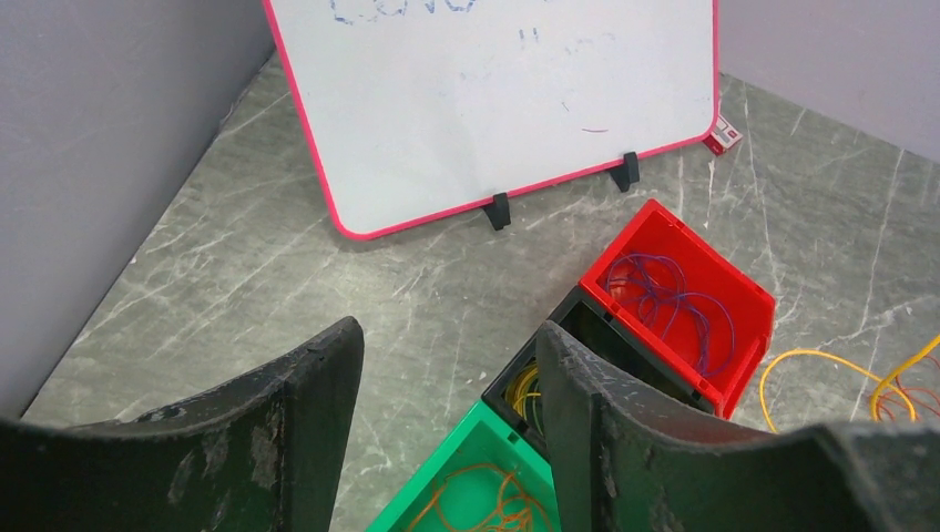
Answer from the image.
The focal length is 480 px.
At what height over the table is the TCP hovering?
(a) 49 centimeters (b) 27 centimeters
(b)
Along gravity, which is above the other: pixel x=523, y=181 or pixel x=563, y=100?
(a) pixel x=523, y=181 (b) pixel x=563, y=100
(b)
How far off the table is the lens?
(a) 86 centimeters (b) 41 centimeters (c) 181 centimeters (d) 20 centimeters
(b)
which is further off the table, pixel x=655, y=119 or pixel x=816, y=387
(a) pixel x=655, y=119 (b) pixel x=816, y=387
(a)
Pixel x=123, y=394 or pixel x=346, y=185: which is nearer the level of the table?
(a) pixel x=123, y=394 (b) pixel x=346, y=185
(a)
